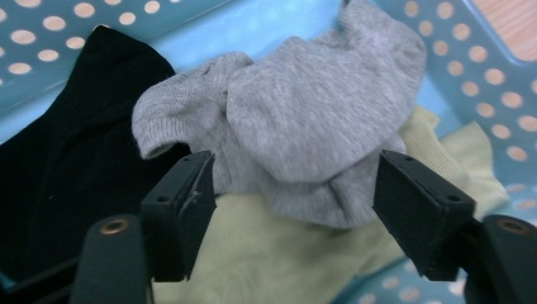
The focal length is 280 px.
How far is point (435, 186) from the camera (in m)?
0.073
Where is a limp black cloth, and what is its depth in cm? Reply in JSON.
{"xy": [77, 177], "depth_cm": 14.1}
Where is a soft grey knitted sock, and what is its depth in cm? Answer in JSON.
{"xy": [321, 99], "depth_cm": 14.0}
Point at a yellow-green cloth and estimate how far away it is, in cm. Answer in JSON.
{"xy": [275, 259], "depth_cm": 14.6}
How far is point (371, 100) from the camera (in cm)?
14.3
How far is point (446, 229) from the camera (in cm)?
6.7
